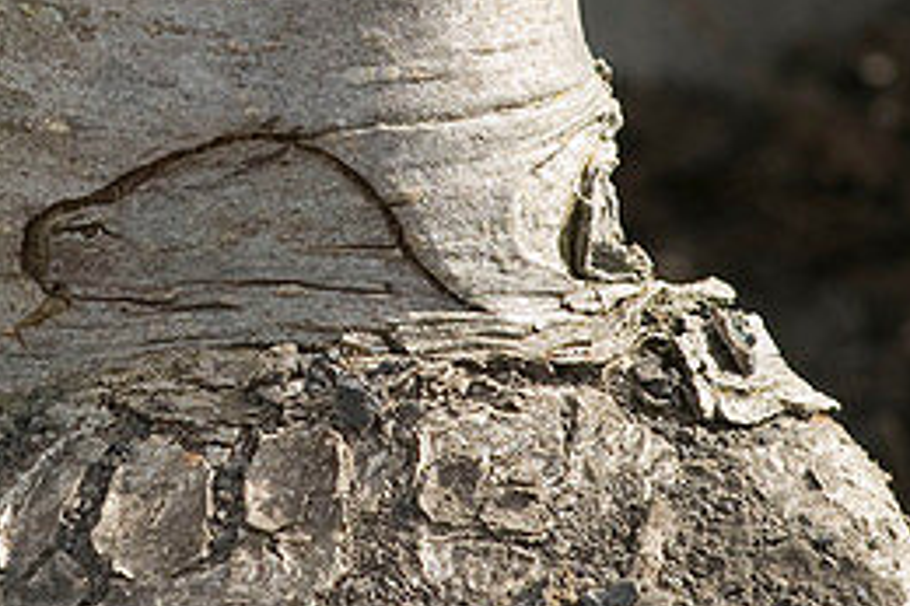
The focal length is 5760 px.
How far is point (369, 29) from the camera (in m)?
0.793
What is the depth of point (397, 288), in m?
0.808
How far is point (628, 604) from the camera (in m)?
0.776
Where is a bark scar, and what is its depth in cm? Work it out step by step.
Position in the image: (229, 229)
Edges: (26, 236), (400, 225)
Apparent size = sqrt((400 - 26)^2 + (236 - 225)^2) = 374 px
Real size ≈ 5.3 cm
Depth = focal length * real size / apparent size = 5760 * 5.3 / 374 = 81.6 cm
